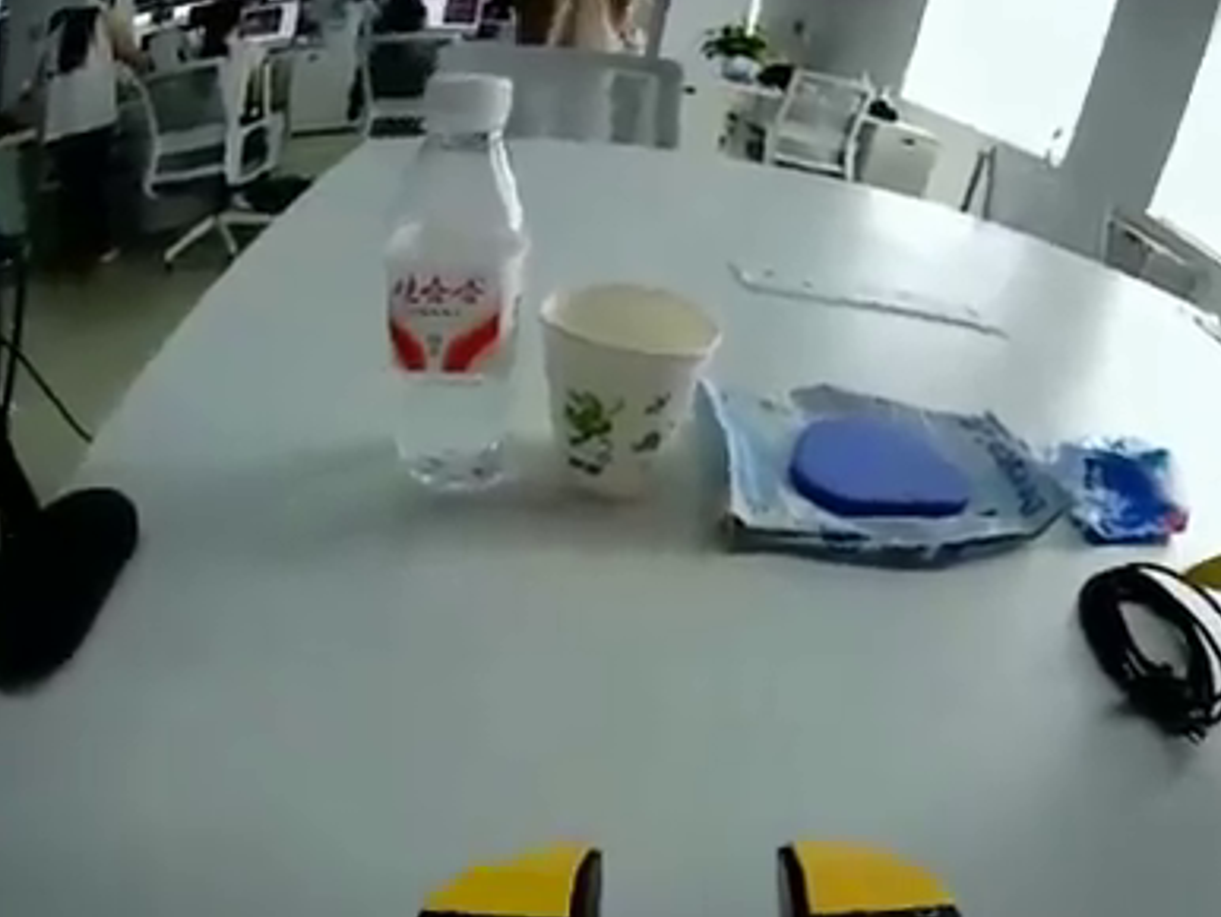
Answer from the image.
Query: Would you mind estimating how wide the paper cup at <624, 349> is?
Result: 5.8 cm
